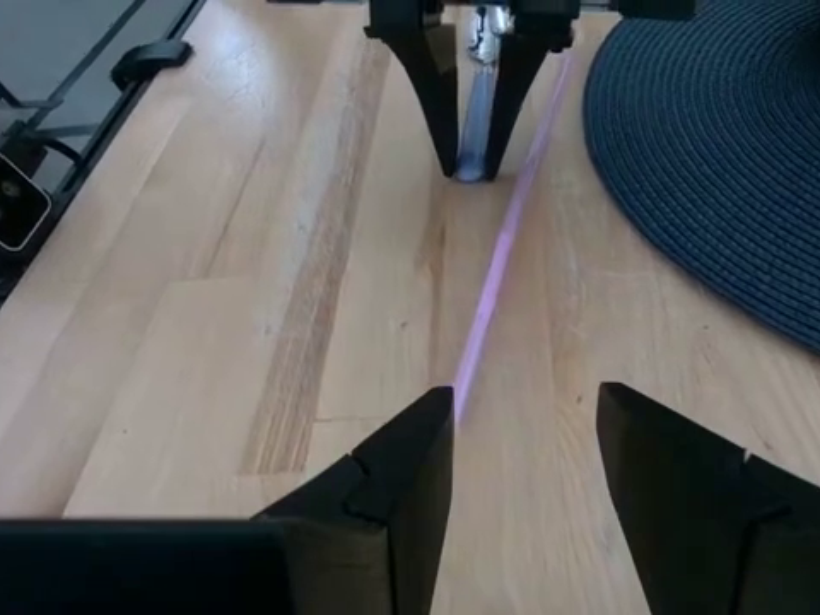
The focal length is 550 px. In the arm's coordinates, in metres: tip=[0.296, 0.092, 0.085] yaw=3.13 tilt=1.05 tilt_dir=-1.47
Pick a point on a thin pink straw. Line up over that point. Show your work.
Thin pink straw: at (499, 258)
Going straight down, the gripper lands at: (553, 542)
Error right in the image: about -0.012 m
Error up in the image: about 0.124 m
Image right, in the arm's axes = (cos(yaw), sin(yaw)) = (cos(3.13), sin(3.13)) = (-1.000, 0.012)
Image up, in the arm's axes = (-sin(yaw), cos(yaw)) = (-0.012, -1.000)
Move = error right * image right + error up * image up = -0.012 * (-1.000, 0.012) + 0.124 * (-0.012, -1.000) = (0.011, -0.124) m
New position = tip + move = (0.296, 0.092) + (0.011, -0.124) = (0.307, -0.032) m
Distance to move = sqrt(0.011^2 + (-0.124)^2) = 0.124 m
Lined up before the move (within 0.02 m)? 0.124 >= 0.02, so no
